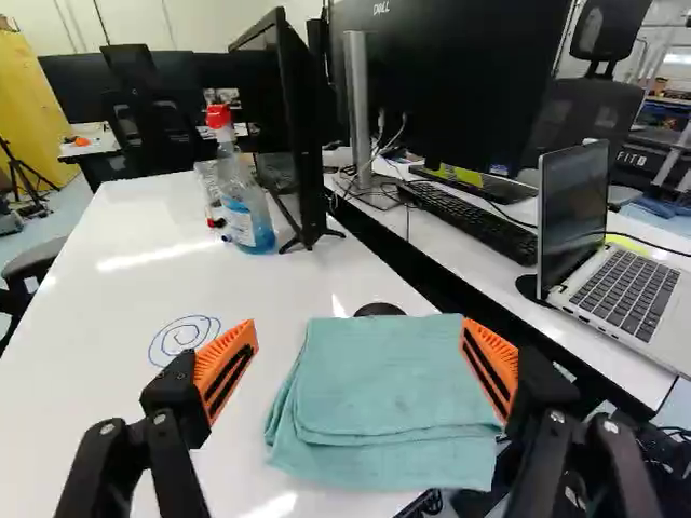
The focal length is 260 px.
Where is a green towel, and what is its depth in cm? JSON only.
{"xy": [382, 407], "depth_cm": 27.6}
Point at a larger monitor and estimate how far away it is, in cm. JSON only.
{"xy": [461, 65], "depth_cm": 49.5}
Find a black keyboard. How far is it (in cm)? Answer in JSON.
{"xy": [516, 243], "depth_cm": 52.5}
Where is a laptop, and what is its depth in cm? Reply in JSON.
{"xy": [634, 297], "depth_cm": 40.3}
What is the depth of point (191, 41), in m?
4.291
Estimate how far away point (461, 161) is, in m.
0.573
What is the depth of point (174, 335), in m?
0.372
